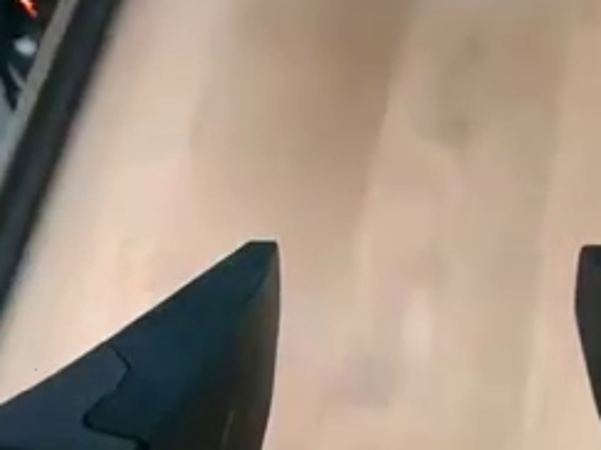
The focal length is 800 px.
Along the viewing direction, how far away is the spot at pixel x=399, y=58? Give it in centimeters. 44.3 centimeters.
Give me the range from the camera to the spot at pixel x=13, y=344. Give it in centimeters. 39.8 centimeters.
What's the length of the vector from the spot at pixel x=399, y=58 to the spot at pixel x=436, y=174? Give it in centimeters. 7.2 centimeters.
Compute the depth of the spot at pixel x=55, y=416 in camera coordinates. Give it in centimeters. 6.5 centimeters.
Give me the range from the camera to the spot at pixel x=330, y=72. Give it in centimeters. 44.1 centimeters.
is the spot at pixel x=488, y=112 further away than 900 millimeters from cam No.
